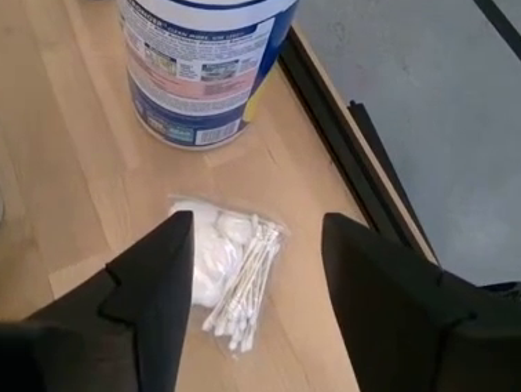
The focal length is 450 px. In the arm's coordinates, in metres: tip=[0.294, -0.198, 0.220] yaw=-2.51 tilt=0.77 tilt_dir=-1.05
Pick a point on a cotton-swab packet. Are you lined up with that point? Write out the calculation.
Cotton-swab packet: at (230, 268)
Going straight down, the gripper lands at: (204, 306)
Gap right in the image ≈ 0.017 m
Gap up in the image ≈ 0.026 m
Image right, in the arm's axes = (cos(yaw), sin(yaw)) = (cos(-2.51), sin(-2.51)) = (-0.807, -0.590)
Image up, in the arm's axes = (-sin(yaw), cos(yaw)) = (0.590, -0.807)
Move = gap right × image right + gap up × image up = 0.017 × (-0.807, -0.590) + 0.026 × (0.590, -0.807) = (0.002, -0.031) m
New position = tip + move = (0.294, -0.198) + (0.002, -0.031) = (0.296, -0.229) m
Distance to move = √(0.002² + (-0.031)²) = 0.031 m
Lined up (within 0.02 m)? 0.031 ≥ 0.02, so no
